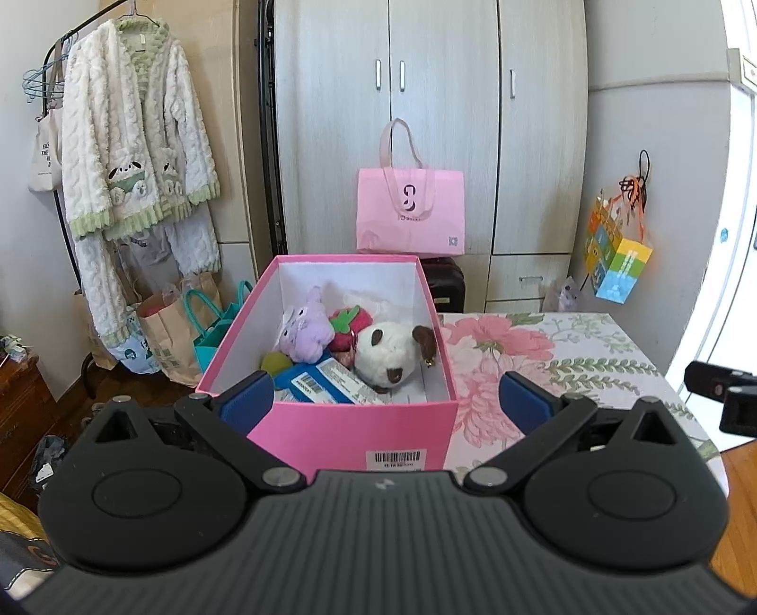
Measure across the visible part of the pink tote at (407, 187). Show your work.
Physical size ≈ 31.0 cm
Opposite edges: (358, 187), (463, 187)
Size in pixels = 463 - 358 = 105 px
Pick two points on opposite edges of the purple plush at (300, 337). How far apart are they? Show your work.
Physical size ≈ 7.0 cm
Opposite edges: (287, 355), (325, 308)
Size in pixels = √((325 - 287)² + (355 - 308)²) = 60 px
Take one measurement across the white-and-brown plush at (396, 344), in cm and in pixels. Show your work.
Physical size ≈ 7.1 cm
Opposite edges: (396, 322), (396, 386)
Size in pixels = 386 - 322 = 64 px
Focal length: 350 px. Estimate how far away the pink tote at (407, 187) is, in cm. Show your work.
Depth = focal length × physical size / size in pixels = 350 × 31.0 / 105 = 103.3 cm
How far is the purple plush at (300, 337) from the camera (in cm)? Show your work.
Depth = focal length × physical size / size in pixels = 350 × 7.0 / 60 = 40.8 cm
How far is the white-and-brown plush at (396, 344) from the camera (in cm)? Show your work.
Depth = focal length × physical size / size in pixels = 350 × 7.1 / 64 = 38.8 cm
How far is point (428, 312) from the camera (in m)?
0.391
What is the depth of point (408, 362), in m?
0.372
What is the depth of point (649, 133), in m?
0.698
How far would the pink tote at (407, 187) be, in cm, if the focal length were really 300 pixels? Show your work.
Depth = focal length × physical size / size in pixels = 300 × 31.0 / 105 = 88.6 cm
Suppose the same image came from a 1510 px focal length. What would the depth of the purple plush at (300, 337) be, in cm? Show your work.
Depth = focal length × physical size / size in pixels = 1510 × 7.0 / 60 = 176.2 cm
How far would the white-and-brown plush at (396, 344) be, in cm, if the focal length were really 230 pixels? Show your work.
Depth = focal length × physical size / size in pixels = 230 × 7.1 / 64 = 25.5 cm
